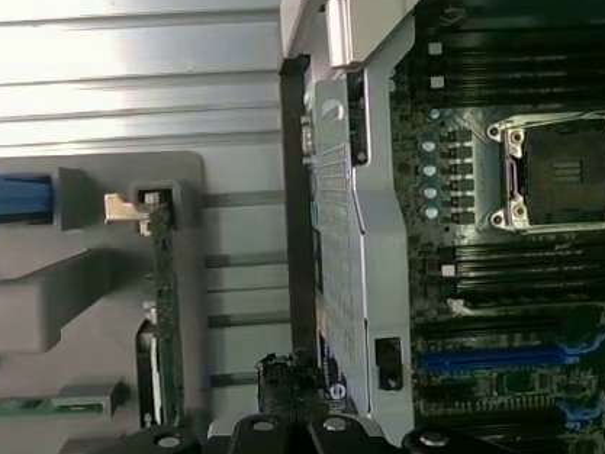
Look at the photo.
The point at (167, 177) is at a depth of 36.4 cm.
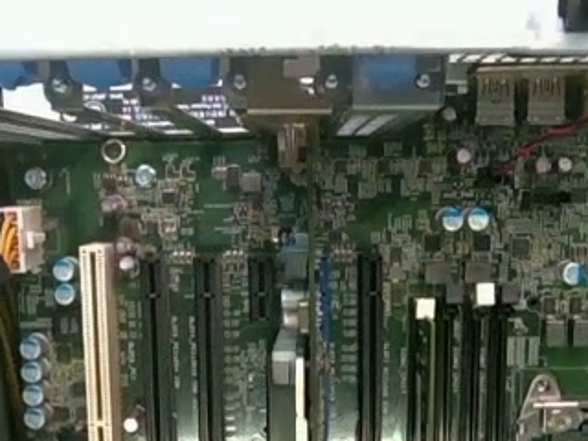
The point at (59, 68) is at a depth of 16.3 cm.
